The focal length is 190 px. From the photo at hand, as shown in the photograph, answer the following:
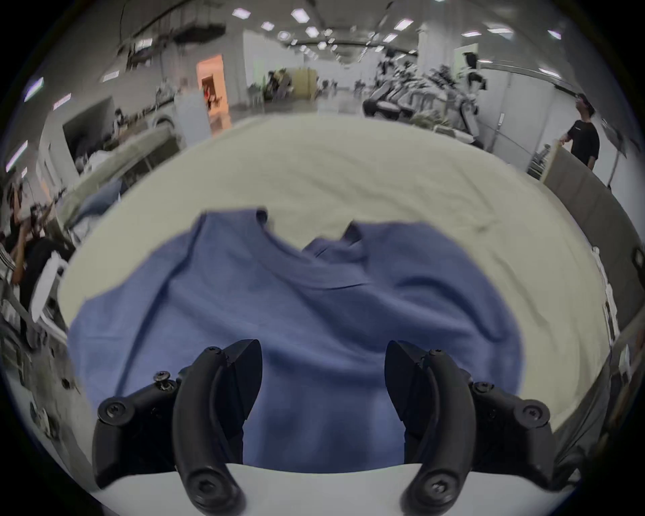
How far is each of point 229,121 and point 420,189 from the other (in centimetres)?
521.1

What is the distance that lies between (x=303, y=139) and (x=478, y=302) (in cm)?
52.5

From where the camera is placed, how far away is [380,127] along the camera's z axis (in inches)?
23.82

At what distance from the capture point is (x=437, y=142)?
1.857 ft

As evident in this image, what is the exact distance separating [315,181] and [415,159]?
0.280 m

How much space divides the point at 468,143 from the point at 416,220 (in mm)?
2629

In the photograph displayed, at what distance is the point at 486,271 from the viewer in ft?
0.567

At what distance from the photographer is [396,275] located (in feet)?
0.527

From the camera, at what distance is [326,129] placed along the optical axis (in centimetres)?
53.3

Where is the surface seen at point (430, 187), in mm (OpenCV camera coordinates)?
(193, -128, 292)

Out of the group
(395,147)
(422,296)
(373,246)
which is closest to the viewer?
(422,296)

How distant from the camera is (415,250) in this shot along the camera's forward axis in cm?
17.2

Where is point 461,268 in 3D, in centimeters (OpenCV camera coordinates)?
(13.9, 1.0, 15.9)

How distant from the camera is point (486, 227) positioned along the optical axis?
229mm

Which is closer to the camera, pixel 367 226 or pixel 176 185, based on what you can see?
pixel 367 226

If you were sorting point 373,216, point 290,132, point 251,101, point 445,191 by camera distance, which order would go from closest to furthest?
point 373,216 < point 445,191 < point 290,132 < point 251,101

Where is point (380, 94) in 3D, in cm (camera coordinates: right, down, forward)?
(108.5, -308.8, 259.5)

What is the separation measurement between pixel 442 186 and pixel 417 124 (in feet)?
4.629

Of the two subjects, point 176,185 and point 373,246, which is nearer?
point 373,246

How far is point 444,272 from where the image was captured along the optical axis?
155 millimetres

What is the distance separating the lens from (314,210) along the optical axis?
0.236 meters

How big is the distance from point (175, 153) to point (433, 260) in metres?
1.906

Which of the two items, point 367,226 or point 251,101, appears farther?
point 251,101
